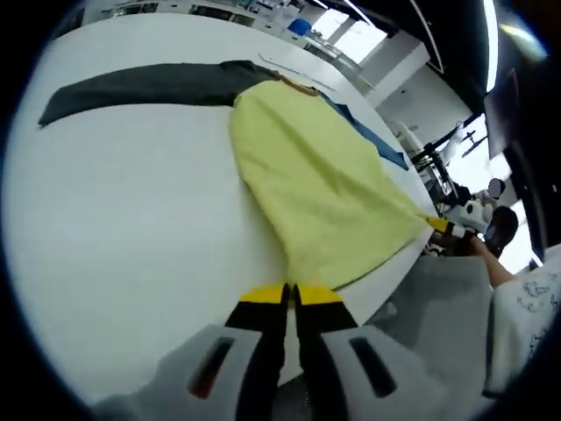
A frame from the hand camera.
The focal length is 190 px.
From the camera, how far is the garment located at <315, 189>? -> 20.9cm.
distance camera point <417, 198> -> 50.2cm, roughly.
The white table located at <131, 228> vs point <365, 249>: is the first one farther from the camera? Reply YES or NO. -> NO.
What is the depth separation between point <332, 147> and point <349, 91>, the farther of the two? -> About 42.0cm.
